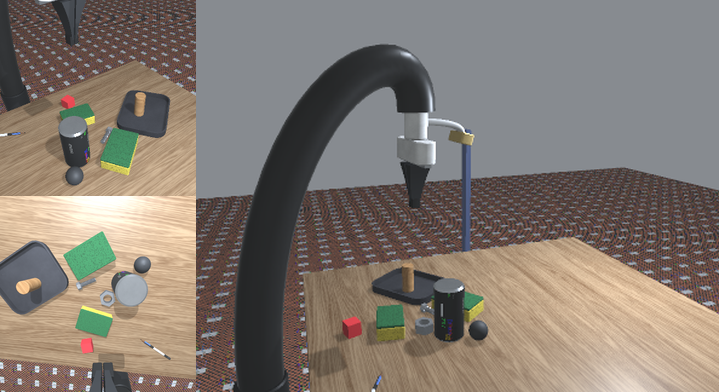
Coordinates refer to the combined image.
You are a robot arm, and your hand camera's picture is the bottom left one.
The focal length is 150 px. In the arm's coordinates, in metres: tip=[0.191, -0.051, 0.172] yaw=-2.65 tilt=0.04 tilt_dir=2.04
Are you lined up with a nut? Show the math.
Nut: pixel (108, 302)
Spot straight below the gripper: (101, 302)
Error right in the picture ≈ 0.020 m
Error up in the picture ≈ -0.001 m
Picture right, in the arm's axes = (cos(yaw), sin(yaw)) = (cos(-2.65), sin(-2.65)) = (-0.882, -0.472)
Picture up, in the arm's axes = (-sin(yaw), cos(yaw)) = (0.472, -0.882)
Move = error right * picture right + error up * picture up = 0.020 * (-0.882, -0.472) + (-0.001) * (0.472, -0.882) = (-0.018, -0.009) m
New position = tip + move = (0.191, -0.051) + (-0.018, -0.009) = (0.173, -0.060) m
Length of the move = sqrt((-0.018)^2 + (-0.009)^2) = 0.02012 m
Lined up (within 0.02 m)? 0.02012 >= 0.02, so no
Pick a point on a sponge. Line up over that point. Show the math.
Sponge: pixel (94, 321)
Spot straight below the gripper: (101, 302)
Error right in the picture ≈ -0.021 m
Error up in the picture ≈ -0.049 m
Picture right, in the arm's axes = (cos(yaw), sin(yaw)) = (cos(-2.65), sin(-2.65)) = (-0.882, -0.472)
Picture up, in the arm's axes = (-sin(yaw), cos(yaw)) = (0.472, -0.882)
Move = error right * picture right + error up * picture up = -0.021 * (-0.882, -0.472) + (-0.049) * (0.472, -0.882) = (-0.005, 0.053) m
New position = tip + move = (0.191, -0.051) + (-0.005, 0.053) = (0.186, 0.002) m
Length of the move = sqrt((-0.005)^2 + 0.053^2) = 0.053 m
Already lined up (within 0.02 m)? 0.053 >= 0.02, so no
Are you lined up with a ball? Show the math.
Ball: pixel (142, 264)
Spot straight below the gripper: (101, 302)
Error right in the picture ≈ 0.100 m
Error up in the picture ≈ 0.098 m
Picture right, in the arm's axes = (cos(yaw), sin(yaw)) = (cos(-2.65), sin(-2.65)) = (-0.882, -0.472)
Picture up, in the arm's axes = (-sin(yaw), cos(yaw)) = (0.472, -0.882)
Move = error right * picture right + error up * picture up = 0.100 * (-0.882, -0.472) + 0.098 * (0.472, -0.882) = (-0.042, -0.134) m
New position = tip + move = (0.191, -0.051) + (-0.042, -0.134) = (0.149, -0.185) m
Length of the move = sqrt((-0.042)^2 + (-0.134)^2) = 0.140 m
Lined up (within 0.02 m)? 0.140 >= 0.02, so no
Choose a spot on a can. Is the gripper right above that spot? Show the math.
Can: pixel (129, 288)
Spot straight below the gripper: (101, 302)
Error right in the picture ≈ 0.056 m
Error up in the picture ≈ 0.055 m
Picture right, in the arm's axes = (cos(yaw), sin(yaw)) = (cos(-2.65), sin(-2.65)) = (-0.882, -0.472)
Picture up, in the arm's axes = (-sin(yaw), cos(yaw)) = (0.472, -0.882)
Move = error right * picture right + error up * picture up = 0.056 * (-0.882, -0.472) + 0.055 * (0.472, -0.882) = (-0.023, -0.075) m
New position = tip + move = (0.191, -0.051) + (-0.023, -0.075) = (0.168, -0.126) m
Length of the move = sqrt((-0.023)^2 + (-0.075)^2) = 0.078 m
Lined up (within 0.02 m)? 0.078 >= 0.02, so no
